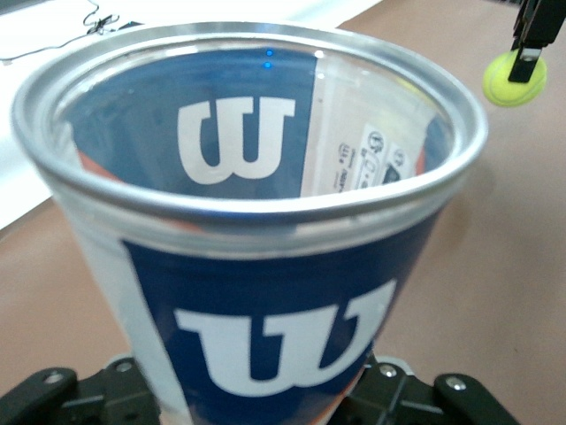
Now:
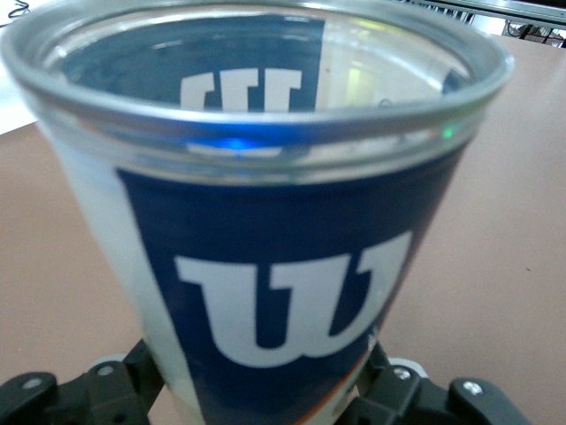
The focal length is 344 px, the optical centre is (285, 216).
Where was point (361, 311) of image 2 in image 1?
on the gripper
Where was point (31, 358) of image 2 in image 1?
hidden
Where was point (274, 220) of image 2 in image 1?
moved
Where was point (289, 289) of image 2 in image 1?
moved
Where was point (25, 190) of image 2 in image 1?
hidden
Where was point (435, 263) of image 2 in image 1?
[428, 333]
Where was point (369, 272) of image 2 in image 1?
on the gripper
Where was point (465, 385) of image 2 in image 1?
on the gripper
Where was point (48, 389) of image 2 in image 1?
on the gripper
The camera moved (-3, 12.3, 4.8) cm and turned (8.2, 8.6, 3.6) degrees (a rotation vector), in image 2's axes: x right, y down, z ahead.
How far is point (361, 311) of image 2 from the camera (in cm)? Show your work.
Match in image 1: it moves with the camera, so can't triangulate
Estimated depth ≈ 10.1 cm
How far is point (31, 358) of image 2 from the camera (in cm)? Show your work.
Match in image 1: hidden, so can't triangulate
Estimated depth ≈ 21.9 cm
